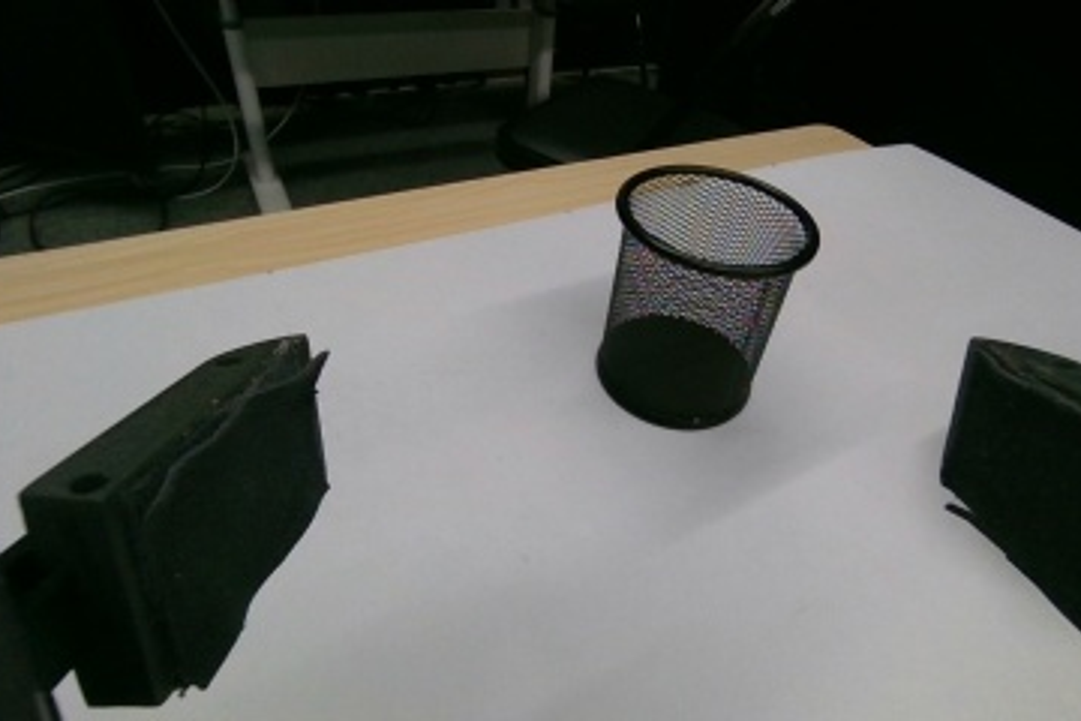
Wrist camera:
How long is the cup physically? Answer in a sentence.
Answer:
I make the cup about 12.6cm.
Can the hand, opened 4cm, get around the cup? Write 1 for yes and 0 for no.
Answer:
0
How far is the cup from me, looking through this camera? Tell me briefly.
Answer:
About 33.3cm from the camera.
